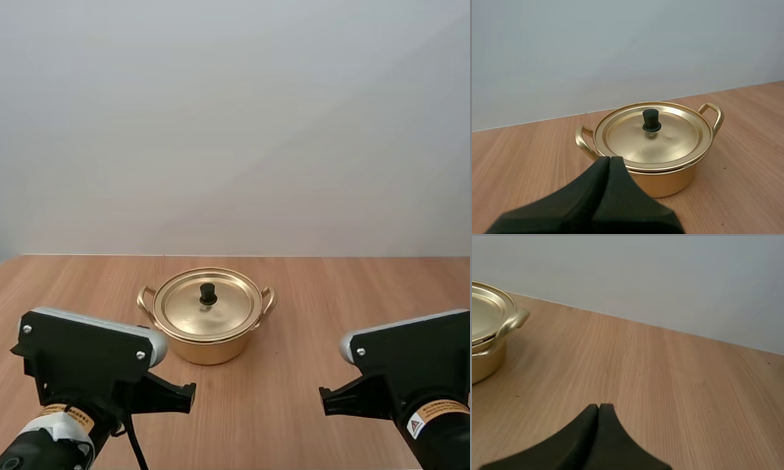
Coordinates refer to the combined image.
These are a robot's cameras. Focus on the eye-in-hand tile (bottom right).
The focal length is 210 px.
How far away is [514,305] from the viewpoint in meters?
0.276

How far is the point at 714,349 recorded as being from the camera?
46.2 cm

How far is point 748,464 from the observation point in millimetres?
254

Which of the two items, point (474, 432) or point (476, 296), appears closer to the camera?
point (474, 432)

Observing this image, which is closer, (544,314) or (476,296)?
(476,296)

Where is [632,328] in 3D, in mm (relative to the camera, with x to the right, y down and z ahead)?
(10, -51, 453)

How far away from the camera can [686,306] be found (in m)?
0.461

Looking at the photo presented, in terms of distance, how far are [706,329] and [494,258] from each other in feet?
1.547

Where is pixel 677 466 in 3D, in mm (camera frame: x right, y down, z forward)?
(54, 124, 231)

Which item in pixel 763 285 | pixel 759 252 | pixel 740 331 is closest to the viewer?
pixel 759 252

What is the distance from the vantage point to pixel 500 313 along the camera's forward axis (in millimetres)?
268

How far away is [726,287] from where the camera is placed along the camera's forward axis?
1.423ft

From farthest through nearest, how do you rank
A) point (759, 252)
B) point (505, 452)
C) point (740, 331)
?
point (740, 331)
point (759, 252)
point (505, 452)

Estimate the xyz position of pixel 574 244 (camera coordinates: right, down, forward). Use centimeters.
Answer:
(-10.1, -20.5, 40.0)

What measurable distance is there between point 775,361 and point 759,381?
0.420 feet

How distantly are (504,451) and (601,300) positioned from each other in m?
0.341

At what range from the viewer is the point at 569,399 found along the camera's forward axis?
27.0 centimetres

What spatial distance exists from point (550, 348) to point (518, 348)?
48mm

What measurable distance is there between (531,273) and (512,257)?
43mm

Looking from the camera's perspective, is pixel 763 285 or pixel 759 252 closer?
pixel 759 252

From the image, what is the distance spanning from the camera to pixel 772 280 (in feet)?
1.380

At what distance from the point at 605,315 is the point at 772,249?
0.340m

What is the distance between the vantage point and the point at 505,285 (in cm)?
45.4
